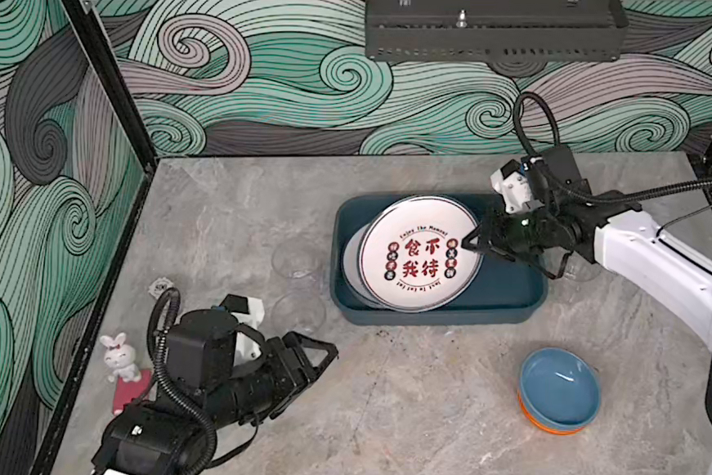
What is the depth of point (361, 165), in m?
1.24
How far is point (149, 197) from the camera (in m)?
1.19
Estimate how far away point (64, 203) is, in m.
0.99
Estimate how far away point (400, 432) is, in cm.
88.0
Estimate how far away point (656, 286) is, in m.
0.59
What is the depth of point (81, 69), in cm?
104.3
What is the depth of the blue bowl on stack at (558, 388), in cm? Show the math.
True size: about 12.0 cm
Edge pixels: (519, 368), (598, 407)
Size in the image = sqrt((598 - 519)^2 + (407 - 368)^2) = 88 px
Focal length: about 590 px
Distance from the camera = focal length * true size / size in the image = 590 * 12.0 / 88 = 80.5 cm
